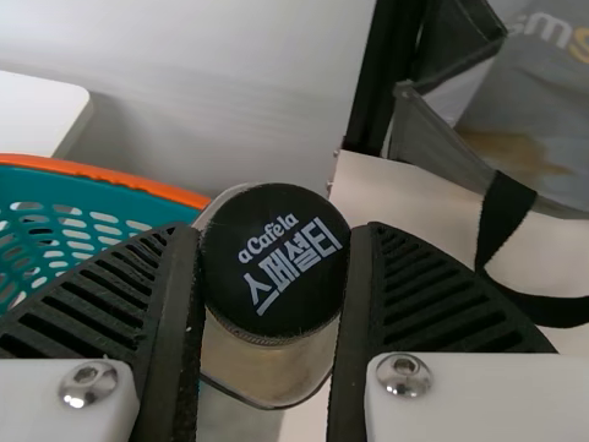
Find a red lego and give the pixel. I don't see any red lego in this image.
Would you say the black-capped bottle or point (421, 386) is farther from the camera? the black-capped bottle
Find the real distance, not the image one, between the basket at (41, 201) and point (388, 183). about 12.6 inches
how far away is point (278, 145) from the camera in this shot about 29.8 inches
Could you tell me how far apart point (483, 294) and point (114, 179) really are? about 14.3 inches
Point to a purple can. No purple can in view, so I can't say.
